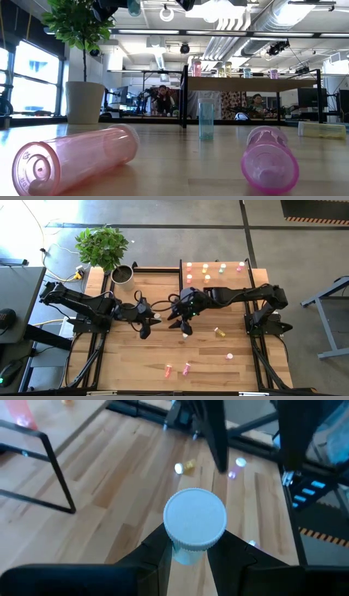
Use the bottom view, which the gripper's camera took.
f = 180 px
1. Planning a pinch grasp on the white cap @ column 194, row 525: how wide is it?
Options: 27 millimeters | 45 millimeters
27 millimeters
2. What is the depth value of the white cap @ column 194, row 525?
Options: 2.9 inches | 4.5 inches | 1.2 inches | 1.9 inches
2.9 inches
